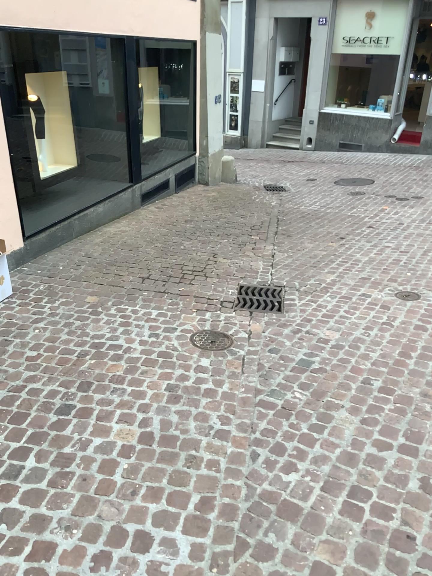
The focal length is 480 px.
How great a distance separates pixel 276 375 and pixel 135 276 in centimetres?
174

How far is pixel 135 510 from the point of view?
1.86 meters

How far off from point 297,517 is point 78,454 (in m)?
0.98

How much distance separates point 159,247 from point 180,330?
1.60m

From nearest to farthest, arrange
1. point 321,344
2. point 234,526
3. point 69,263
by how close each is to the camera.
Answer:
point 234,526, point 321,344, point 69,263

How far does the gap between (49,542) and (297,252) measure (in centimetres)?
357

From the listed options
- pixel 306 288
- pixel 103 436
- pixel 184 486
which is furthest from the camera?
pixel 306 288

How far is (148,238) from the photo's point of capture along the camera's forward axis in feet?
15.9

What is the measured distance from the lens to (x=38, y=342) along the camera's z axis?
2.99 metres

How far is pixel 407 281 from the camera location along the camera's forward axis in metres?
4.01

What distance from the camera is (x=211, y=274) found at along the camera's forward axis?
416cm

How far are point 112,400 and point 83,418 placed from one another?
188mm

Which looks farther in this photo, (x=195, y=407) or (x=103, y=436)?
(x=195, y=407)

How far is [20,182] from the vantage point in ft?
13.5

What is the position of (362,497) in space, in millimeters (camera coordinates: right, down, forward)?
(593, 869, 1923)

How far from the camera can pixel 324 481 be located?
6.58 ft

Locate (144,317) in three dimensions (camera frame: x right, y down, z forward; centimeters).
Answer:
(-50, 25, 338)

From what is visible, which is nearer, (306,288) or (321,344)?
(321,344)

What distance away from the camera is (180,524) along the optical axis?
1.81m

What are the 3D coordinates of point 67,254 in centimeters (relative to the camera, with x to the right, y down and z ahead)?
(-137, -25, 441)

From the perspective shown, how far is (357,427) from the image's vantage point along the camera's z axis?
2312 millimetres

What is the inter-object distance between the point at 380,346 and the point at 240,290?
126cm

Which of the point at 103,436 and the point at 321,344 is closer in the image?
the point at 103,436
